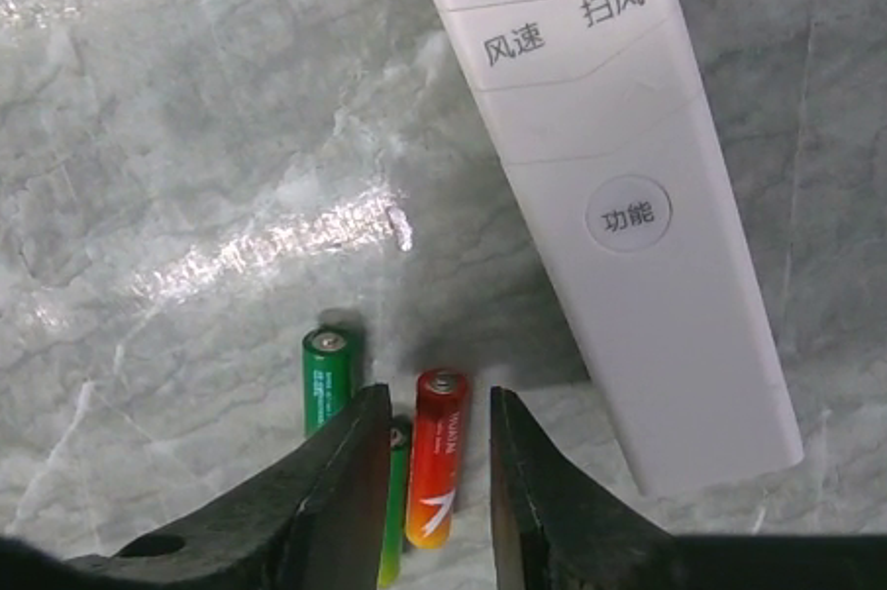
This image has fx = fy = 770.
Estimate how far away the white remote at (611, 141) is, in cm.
10.3
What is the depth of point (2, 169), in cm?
14.6
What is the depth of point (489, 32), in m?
0.10
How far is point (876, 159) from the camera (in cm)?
12.6
